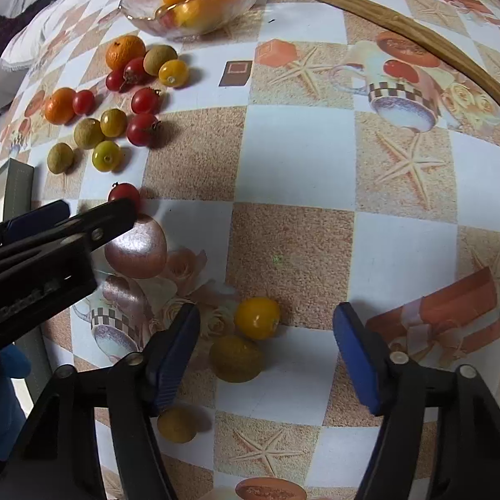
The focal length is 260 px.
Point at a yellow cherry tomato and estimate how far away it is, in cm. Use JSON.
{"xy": [259, 314], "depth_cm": 11.9}
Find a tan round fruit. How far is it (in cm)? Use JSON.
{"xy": [175, 424], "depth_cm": 11.8}
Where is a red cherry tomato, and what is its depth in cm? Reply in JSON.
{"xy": [120, 190], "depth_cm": 13.5}
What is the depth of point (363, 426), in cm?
11.8
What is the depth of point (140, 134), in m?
0.137
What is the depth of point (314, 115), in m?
0.137
